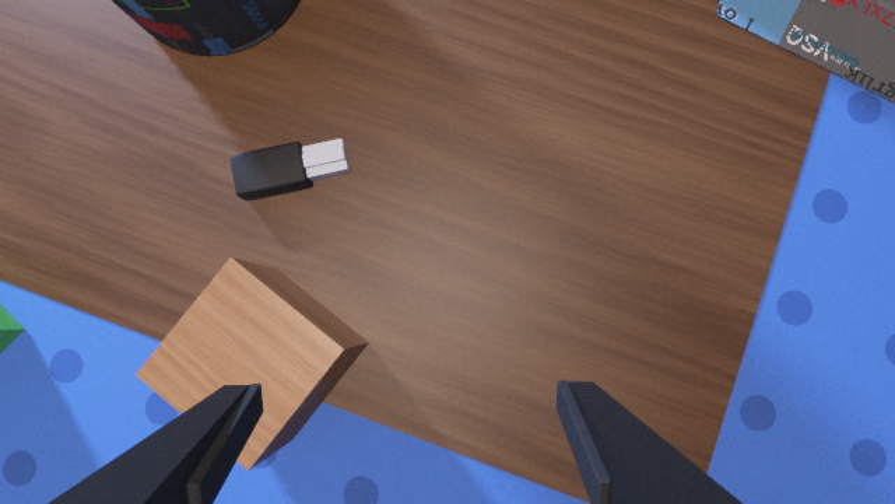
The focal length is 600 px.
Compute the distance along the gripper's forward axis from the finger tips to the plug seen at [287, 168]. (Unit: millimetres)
80 millimetres
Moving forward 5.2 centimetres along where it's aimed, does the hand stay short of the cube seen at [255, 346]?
No
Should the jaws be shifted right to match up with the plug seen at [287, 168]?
No
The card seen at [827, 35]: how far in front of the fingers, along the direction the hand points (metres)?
0.099 metres
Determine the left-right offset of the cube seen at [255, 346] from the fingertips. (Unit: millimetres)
Left: 47 millimetres
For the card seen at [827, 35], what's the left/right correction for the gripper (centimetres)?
Right: 15.2 centimetres
